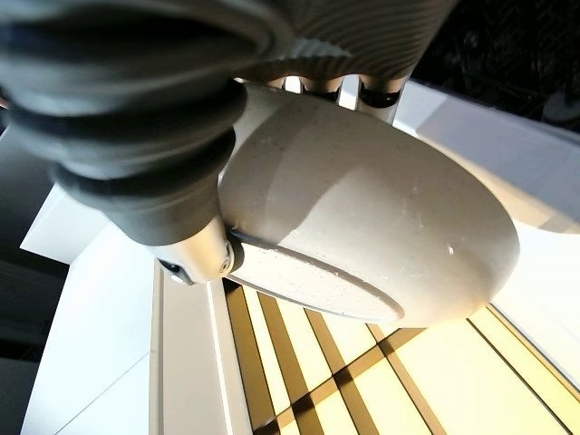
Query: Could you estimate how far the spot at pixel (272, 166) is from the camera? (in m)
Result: The spot at pixel (272, 166) lies at roughly 0.086 m from the camera.
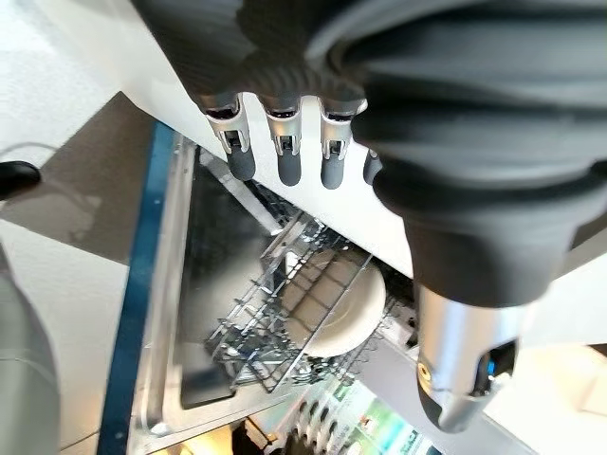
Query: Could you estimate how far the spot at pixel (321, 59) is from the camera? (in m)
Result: The spot at pixel (321, 59) lies at roughly 0.066 m from the camera.
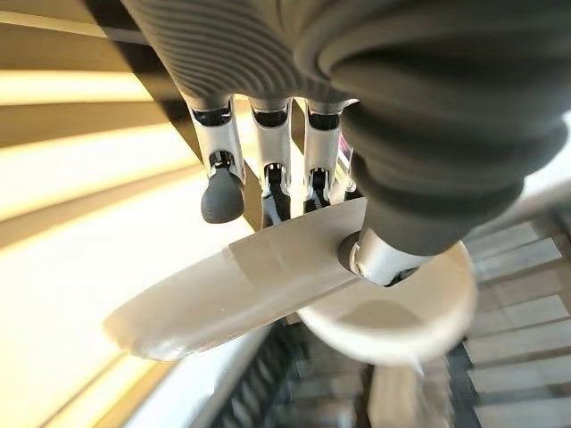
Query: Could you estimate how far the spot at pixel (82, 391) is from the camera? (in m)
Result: The spot at pixel (82, 391) lies at roughly 0.139 m from the camera.
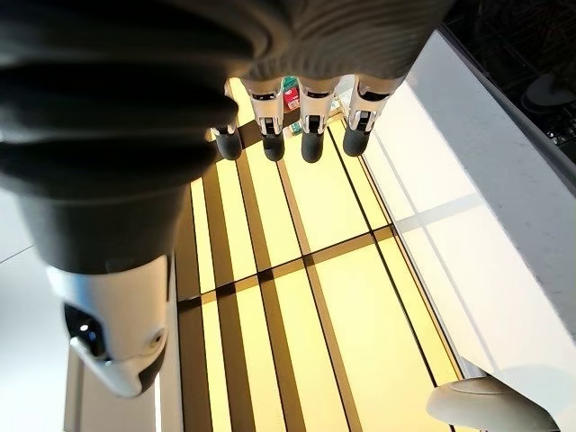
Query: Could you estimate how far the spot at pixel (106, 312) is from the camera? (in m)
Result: The spot at pixel (106, 312) lies at roughly 0.062 m from the camera.
